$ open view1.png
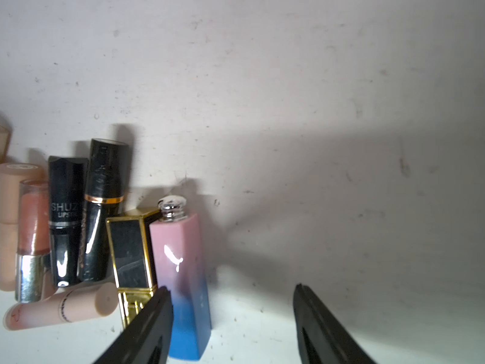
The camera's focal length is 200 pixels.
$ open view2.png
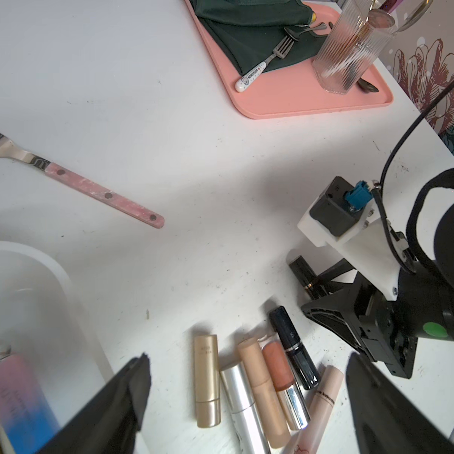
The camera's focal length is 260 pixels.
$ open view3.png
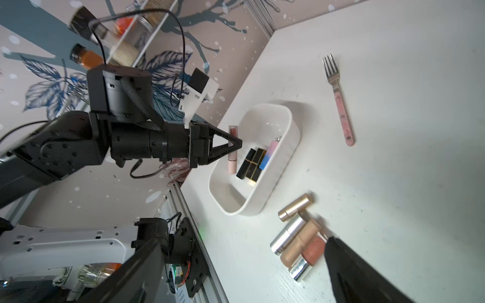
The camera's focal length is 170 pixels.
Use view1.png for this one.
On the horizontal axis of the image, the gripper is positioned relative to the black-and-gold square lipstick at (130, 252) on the right.
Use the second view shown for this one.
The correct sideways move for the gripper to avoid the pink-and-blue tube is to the right.
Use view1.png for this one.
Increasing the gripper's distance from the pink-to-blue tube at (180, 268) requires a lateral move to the right.
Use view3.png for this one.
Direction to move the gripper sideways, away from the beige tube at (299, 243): left.
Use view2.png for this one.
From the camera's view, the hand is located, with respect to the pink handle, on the right.
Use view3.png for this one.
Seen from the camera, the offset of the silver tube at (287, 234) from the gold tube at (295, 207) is 0.7 inches left, 1.6 inches down and 0.5 inches back.
